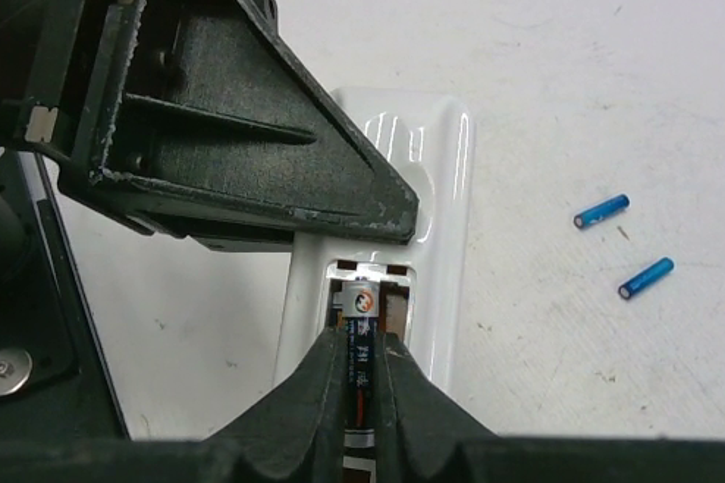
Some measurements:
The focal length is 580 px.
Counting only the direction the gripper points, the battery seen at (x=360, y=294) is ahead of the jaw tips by 0.01 metres.
